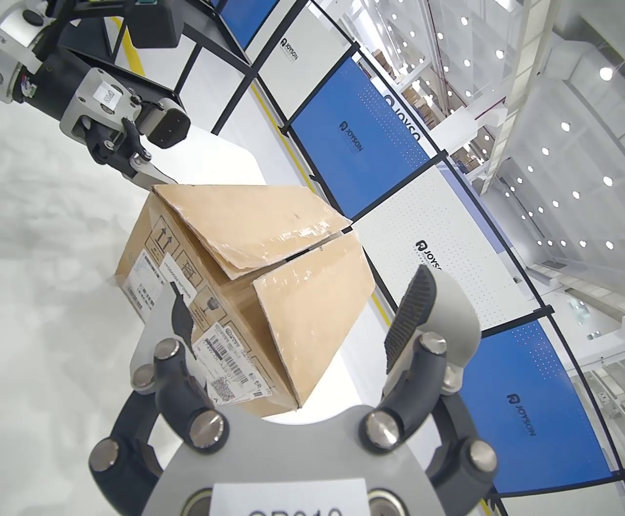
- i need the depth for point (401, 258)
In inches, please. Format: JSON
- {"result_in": 90.1}
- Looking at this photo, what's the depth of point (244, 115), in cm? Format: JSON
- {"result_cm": 214.8}
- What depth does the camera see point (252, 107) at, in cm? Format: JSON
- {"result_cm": 235.3}
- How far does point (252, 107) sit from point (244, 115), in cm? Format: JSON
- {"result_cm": 29.2}
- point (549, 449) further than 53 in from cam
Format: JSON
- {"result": true}
